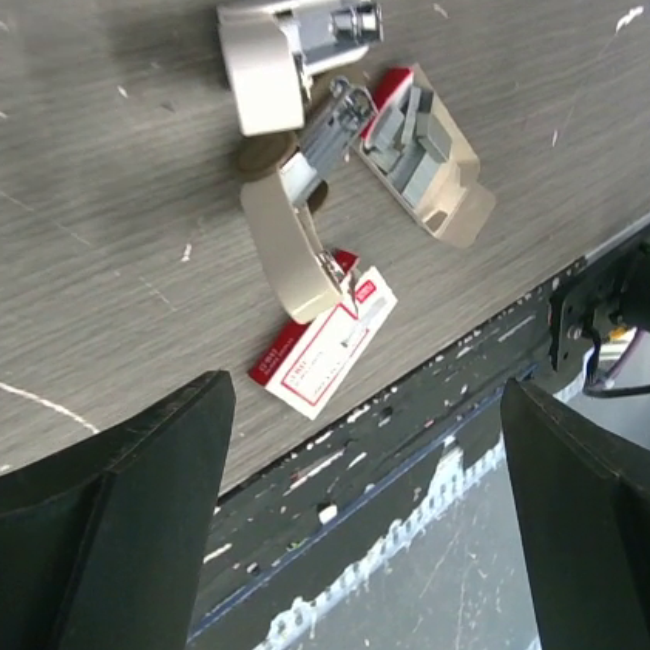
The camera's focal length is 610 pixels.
**Question:** Along the approach axis, how far is the red-and-white box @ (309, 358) ahead of the jaws? Answer in centimetres. Reply in plain English.
**Answer:** About 6.8 cm, forward only.

**Question:** Estimate how far the red-and-white box sits to the left or right of the gripper tips. Answer in centimetres. Reply in plain English.
**Answer:** Close to 2.6 cm left.

